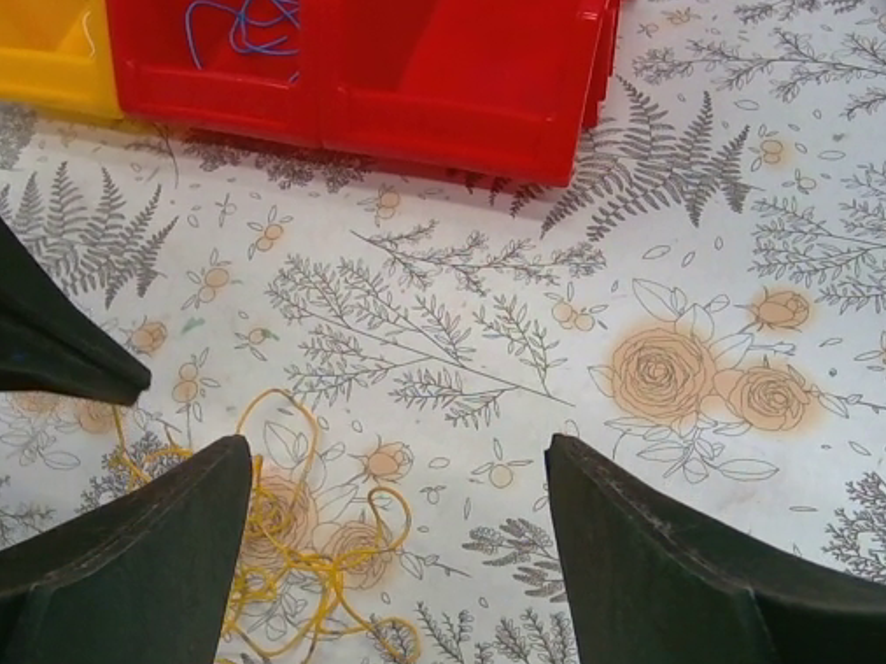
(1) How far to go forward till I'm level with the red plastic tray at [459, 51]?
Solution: Approx. 286 mm.
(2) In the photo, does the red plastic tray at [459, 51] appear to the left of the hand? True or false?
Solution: false
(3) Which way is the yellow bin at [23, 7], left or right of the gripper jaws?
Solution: Left, no doubt.
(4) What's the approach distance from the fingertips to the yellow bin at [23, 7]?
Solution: Approx. 351 mm.
